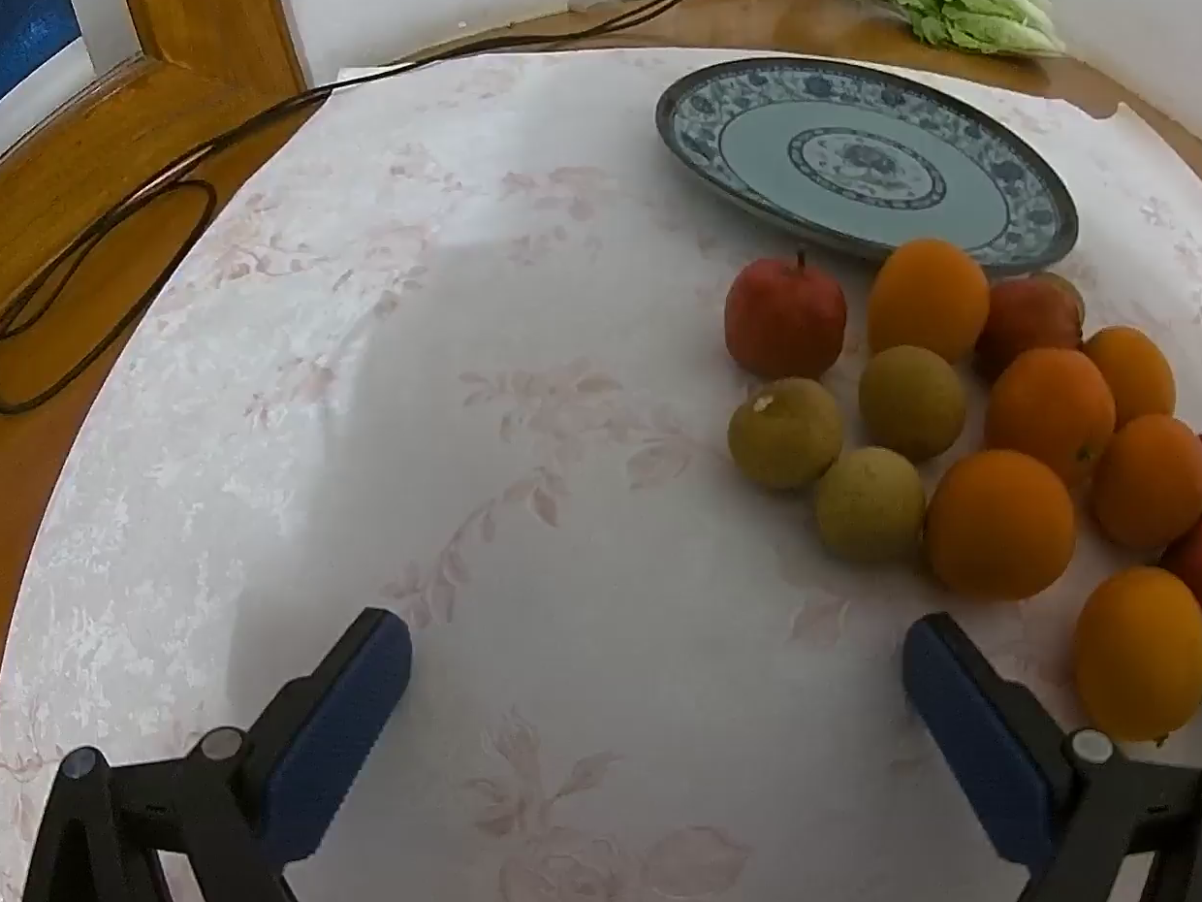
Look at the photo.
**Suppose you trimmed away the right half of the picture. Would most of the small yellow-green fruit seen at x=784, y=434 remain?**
no

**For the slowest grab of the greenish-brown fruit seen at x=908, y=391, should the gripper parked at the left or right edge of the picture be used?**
left

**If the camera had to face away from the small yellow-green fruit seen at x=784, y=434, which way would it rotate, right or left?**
left

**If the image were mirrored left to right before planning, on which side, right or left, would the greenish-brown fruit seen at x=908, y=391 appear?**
left

